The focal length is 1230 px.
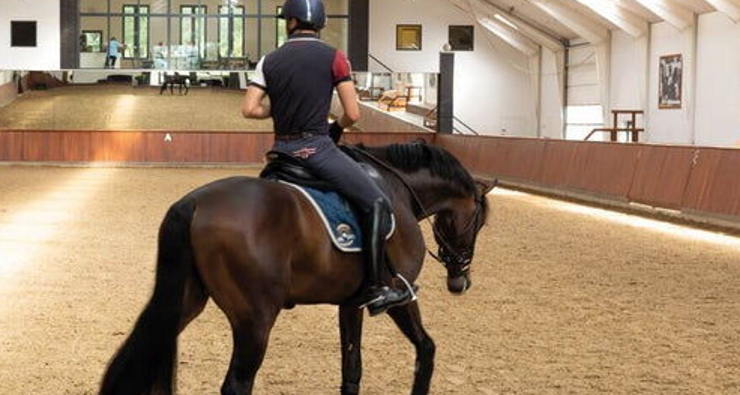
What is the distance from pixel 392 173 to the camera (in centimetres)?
549

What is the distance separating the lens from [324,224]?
494cm

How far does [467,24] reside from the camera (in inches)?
1612

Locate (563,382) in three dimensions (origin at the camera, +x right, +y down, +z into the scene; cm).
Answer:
(102, 98, 686)

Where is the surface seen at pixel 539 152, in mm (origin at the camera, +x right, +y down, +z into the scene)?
(3634, -997, 27485)

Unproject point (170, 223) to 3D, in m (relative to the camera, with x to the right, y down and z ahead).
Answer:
(-0.75, 0.10, 4.57)

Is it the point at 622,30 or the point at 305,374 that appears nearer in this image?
the point at 305,374

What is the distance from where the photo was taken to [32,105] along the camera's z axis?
3669 cm

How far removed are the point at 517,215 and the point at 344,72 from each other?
14383 millimetres

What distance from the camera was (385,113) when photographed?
131 feet

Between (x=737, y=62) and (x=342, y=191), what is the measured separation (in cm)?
2443

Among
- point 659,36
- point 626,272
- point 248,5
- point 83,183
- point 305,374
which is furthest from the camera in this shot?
point 248,5

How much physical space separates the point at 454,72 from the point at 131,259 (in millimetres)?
29460

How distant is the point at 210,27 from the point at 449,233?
3350 cm

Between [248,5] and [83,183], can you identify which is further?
[248,5]

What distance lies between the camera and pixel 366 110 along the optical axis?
4011 cm

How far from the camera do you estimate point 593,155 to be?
23724mm

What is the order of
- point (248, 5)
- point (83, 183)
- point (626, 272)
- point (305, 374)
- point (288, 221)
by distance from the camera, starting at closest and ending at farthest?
point (288, 221), point (305, 374), point (626, 272), point (83, 183), point (248, 5)

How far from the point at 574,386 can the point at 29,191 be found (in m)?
17.8

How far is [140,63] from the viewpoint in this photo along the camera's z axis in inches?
1491

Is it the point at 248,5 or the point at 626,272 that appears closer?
the point at 626,272

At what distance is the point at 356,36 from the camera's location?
3933cm

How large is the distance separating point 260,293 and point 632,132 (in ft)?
89.8
